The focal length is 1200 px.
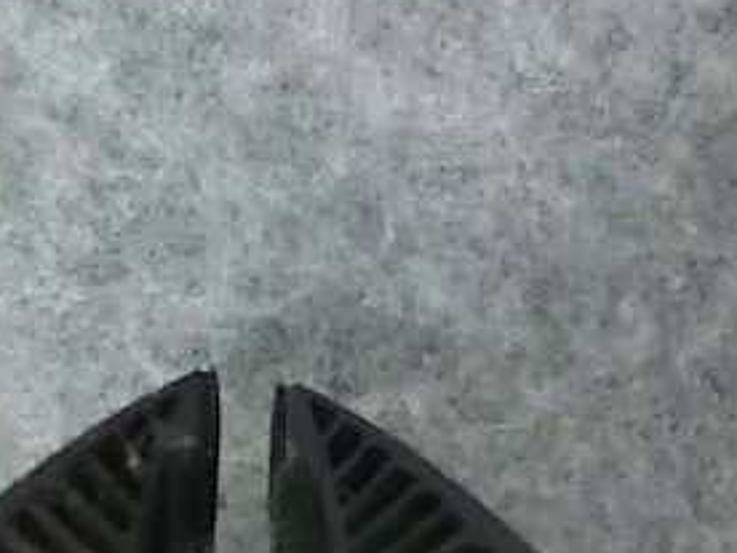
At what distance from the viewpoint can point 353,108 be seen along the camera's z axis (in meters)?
0.142

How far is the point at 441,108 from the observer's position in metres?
0.143

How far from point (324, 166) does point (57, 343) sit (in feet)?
0.120

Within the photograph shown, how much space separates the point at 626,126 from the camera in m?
0.145

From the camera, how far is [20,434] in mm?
135

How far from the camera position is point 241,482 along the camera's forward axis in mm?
139

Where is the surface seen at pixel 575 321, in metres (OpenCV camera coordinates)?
(0.024, 0.005, 0.143)

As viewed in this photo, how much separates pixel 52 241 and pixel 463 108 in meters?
0.051

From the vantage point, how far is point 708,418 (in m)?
0.144

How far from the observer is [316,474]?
112 mm

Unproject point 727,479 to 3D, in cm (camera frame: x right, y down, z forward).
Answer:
(4.2, 2.4, 14.4)

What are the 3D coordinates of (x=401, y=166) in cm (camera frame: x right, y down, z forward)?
(0.4, -1.3, 14.2)

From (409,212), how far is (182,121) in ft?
0.094

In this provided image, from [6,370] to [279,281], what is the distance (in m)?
0.032

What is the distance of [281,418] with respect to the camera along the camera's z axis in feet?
0.408

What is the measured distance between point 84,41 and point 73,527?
0.198 feet

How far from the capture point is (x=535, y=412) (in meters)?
0.142
